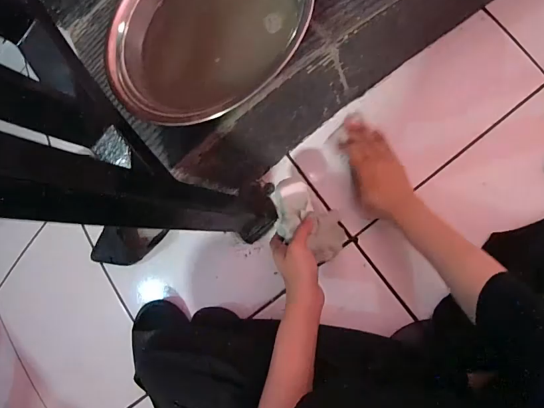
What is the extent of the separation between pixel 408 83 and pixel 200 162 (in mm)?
329

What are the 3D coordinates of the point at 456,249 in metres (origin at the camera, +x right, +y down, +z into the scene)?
(0.194, 0.050, 0.402)

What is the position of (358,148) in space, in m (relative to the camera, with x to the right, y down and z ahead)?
(0.118, -0.078, 0.556)

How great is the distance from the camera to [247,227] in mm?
615

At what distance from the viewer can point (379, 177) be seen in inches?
20.35

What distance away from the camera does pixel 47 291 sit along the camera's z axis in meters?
0.72

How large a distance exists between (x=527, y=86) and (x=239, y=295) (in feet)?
1.81

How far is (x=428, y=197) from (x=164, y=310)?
457 millimetres

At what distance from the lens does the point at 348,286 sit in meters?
0.58

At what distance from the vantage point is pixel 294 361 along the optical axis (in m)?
0.44

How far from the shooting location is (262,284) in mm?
622

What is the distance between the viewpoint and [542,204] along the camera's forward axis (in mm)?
493

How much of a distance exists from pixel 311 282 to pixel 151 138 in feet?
0.82

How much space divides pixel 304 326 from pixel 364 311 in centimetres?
15.1

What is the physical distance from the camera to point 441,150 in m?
0.54

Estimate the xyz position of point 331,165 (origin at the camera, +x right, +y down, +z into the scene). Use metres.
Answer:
(0.087, -0.057, 0.596)

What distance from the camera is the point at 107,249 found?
2.198ft

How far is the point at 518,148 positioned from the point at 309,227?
325mm
